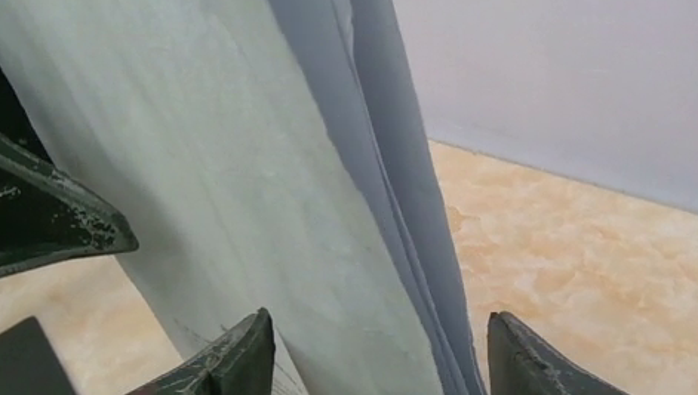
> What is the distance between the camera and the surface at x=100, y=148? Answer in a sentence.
The surface at x=100, y=148 appears at a camera distance of 182 millimetres.
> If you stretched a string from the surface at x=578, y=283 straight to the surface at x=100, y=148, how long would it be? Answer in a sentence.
The vector from the surface at x=578, y=283 to the surface at x=100, y=148 has a length of 271 millimetres.
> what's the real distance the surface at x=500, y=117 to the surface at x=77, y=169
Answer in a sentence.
A straight line from the surface at x=500, y=117 to the surface at x=77, y=169 would be 366 millimetres long.
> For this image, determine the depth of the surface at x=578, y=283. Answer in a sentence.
From the lens, the surface at x=578, y=283 is about 355 millimetres away.
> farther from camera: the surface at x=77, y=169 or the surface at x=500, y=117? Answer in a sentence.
For the surface at x=77, y=169 versus the surface at x=500, y=117, the deeper object is the surface at x=500, y=117.
